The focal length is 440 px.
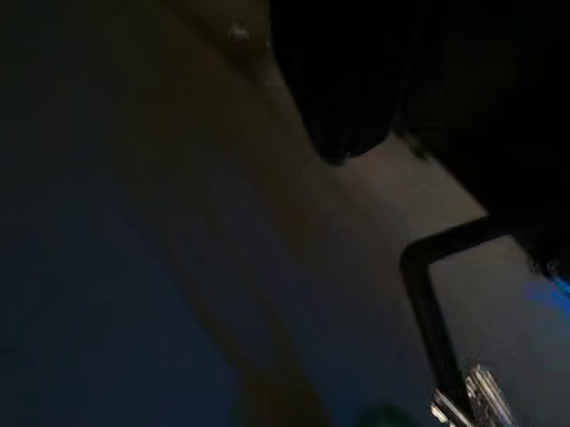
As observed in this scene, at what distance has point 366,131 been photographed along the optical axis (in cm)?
8.8

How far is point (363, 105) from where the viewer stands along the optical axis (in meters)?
0.082

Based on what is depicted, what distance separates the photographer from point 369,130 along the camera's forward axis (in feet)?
0.288

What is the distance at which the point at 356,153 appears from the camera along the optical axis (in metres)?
0.095
